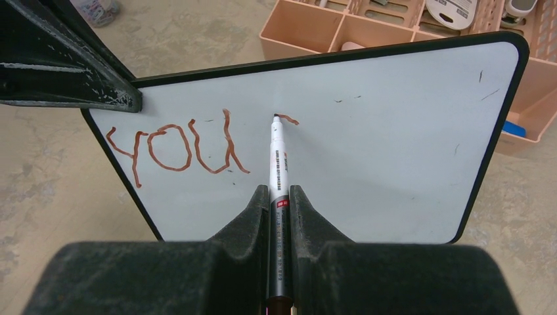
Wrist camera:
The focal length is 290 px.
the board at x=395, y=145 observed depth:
21.7 centimetres
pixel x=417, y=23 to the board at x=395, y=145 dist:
17.9 centimetres
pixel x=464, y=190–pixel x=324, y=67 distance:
16.8 centimetres
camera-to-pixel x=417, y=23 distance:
31.0 centimetres
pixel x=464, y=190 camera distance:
24.4 centimetres
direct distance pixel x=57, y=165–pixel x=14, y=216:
8.1 centimetres
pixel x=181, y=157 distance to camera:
22.2 centimetres
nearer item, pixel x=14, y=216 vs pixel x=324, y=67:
pixel x=324, y=67
